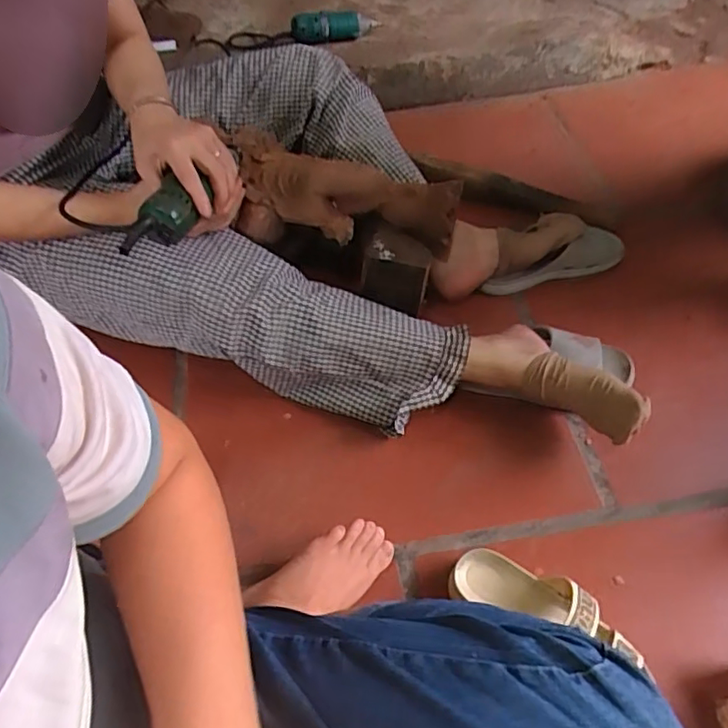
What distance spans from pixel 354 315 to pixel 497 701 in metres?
0.50

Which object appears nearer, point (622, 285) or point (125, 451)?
point (125, 451)

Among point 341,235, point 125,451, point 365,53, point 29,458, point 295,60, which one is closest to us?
point 29,458

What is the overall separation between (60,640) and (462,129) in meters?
1.22

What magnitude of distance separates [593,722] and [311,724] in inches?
5.68

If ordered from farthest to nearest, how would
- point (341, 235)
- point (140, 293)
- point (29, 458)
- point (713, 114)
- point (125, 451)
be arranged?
point (713, 114) → point (341, 235) → point (140, 293) → point (125, 451) → point (29, 458)

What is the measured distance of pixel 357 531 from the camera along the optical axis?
2.055ft

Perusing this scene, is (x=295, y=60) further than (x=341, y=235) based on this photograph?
Yes

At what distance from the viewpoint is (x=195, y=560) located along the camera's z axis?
13.08 inches

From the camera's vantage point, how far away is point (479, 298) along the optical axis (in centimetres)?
88.8

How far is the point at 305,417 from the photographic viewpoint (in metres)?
0.78

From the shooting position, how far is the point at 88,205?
64.5 cm

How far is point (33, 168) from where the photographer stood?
2.403 feet

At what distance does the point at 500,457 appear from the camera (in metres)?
0.74

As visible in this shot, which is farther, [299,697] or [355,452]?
[355,452]

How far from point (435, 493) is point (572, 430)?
197mm

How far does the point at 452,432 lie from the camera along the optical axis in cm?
75.6

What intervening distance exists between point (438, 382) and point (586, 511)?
0.23m

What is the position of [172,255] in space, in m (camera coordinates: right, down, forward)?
(-0.226, -0.128, 0.682)

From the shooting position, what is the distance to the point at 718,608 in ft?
2.03

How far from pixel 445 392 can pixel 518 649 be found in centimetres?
42.4

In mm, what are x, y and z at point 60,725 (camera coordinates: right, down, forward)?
(-121, 144, 231)

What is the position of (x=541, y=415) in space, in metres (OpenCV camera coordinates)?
(0.232, 0.067, 0.757)
